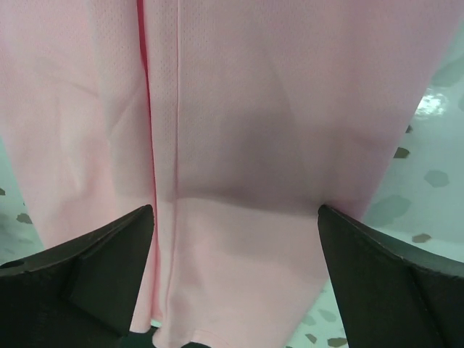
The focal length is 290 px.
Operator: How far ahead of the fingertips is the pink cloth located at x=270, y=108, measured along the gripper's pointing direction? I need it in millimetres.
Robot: 20 mm.
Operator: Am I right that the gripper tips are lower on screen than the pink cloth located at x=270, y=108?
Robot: Yes.
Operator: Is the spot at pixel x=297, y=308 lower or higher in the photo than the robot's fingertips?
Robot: Lower.
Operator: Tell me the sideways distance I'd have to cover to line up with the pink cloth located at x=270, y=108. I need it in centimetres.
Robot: 1.5 cm to the right.
